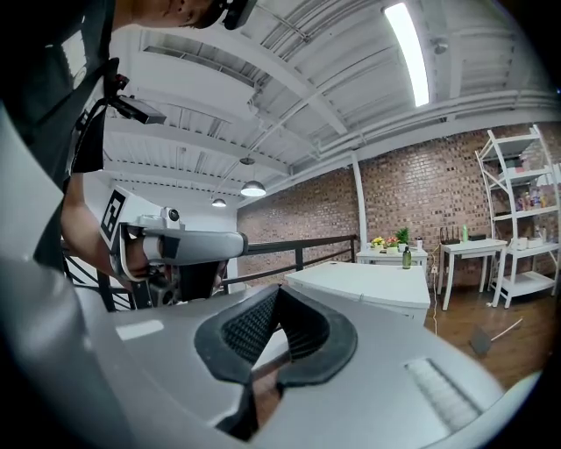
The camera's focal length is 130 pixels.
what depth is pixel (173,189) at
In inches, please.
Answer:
169.4 in
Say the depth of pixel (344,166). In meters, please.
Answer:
2.183 m
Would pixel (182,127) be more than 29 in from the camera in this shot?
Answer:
Yes
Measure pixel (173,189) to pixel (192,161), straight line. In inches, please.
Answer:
92.5 in
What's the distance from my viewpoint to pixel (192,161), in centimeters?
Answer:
292.3 cm
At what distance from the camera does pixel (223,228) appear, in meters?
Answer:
5.616 m
